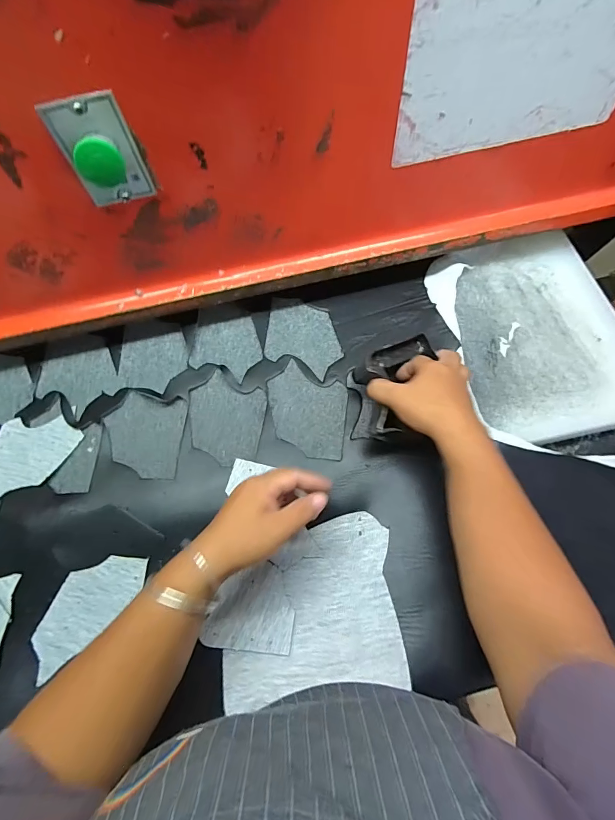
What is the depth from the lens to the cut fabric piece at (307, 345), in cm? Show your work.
Opposite edges: (268, 322), (343, 354)
Physical size parallel to the image plane ~ 11.4 cm
Size in the image = sqrt((343 - 268)**2 + (354 - 322)**2) = 82 px
Focal length ~ 390 px
Distance = focal length * physical size / size in the image = 390 * 11.4 / 82 = 54.2 cm
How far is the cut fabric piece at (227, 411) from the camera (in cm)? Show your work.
Opposite edges: (220, 371), (220, 464)
Physical size parallel to the image plane ~ 12.2 cm
Size in the image = 464 - 371 = 93 px
Distance = focal length * physical size / size in the image = 390 * 12.2 / 93 = 51.2 cm
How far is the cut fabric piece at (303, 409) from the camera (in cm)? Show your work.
Opposite edges: (293, 359), (293, 446)
Physical size parallel to the image plane ~ 11.3 cm
Size in the image = 446 - 359 = 87 px
Distance = focal length * physical size / size in the image = 390 * 11.3 / 87 = 50.7 cm
